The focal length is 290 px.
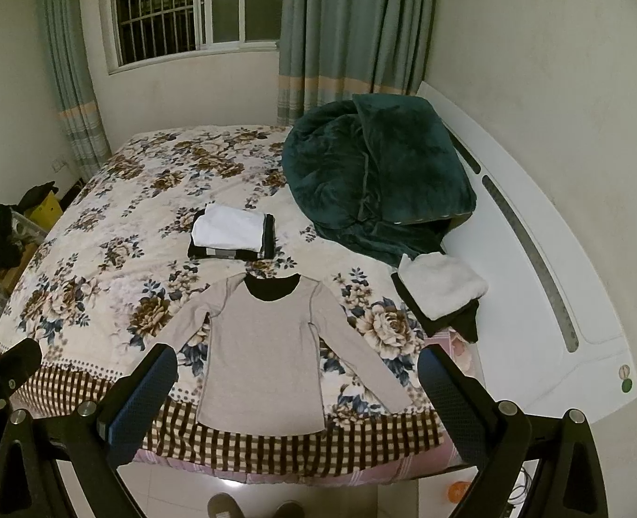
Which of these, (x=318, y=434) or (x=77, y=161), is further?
(x=77, y=161)

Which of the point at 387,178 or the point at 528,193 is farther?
the point at 387,178

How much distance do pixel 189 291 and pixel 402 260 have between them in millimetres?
721

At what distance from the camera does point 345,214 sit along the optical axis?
1.107 metres

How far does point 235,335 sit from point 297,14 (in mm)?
1727

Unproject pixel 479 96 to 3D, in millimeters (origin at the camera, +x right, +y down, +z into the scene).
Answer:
(701, -689, 956)

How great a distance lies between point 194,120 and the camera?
196.7 centimetres

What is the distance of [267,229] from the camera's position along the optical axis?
1.027 meters

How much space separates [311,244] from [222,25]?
6.143 feet

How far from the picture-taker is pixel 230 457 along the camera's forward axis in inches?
20.91

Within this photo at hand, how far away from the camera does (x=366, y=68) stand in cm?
149.7

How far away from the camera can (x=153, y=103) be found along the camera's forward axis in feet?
6.027

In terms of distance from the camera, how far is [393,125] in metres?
1.116

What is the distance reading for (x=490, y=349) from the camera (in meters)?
0.804

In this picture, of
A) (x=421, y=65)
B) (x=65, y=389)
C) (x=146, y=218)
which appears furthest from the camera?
(x=421, y=65)

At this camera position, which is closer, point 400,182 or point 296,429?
point 296,429

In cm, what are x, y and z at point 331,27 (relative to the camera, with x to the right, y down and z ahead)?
(10.3, -135.8, 129.5)

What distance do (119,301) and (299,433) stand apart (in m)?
0.671

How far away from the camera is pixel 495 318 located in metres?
0.811

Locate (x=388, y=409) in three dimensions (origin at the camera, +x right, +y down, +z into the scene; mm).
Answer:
(185, 383, 653)

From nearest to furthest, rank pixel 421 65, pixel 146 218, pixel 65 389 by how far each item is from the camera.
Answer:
pixel 65 389 < pixel 146 218 < pixel 421 65

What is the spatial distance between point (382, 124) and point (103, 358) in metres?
1.338

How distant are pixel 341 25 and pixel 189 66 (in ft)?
3.843
